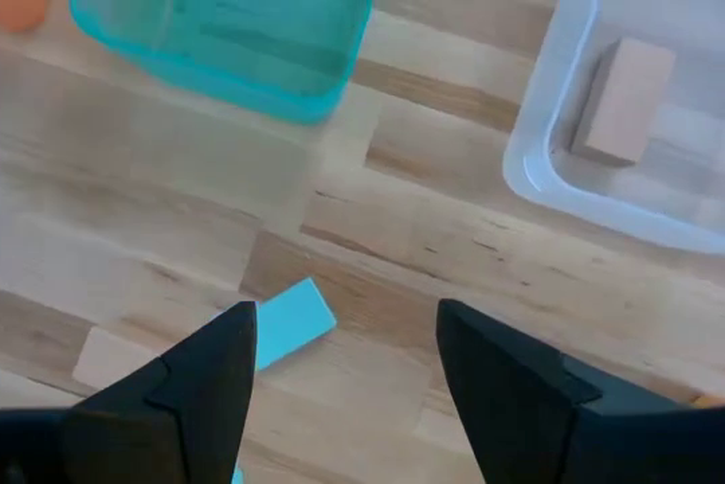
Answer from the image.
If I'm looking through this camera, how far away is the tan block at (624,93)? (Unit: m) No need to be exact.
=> Maybe 0.23 m.
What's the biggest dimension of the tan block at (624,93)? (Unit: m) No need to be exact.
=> 0.06 m or so.
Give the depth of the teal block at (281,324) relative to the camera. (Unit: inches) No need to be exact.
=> Depth: 9 in.
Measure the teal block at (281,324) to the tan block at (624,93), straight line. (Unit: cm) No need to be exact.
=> roughly 22 cm
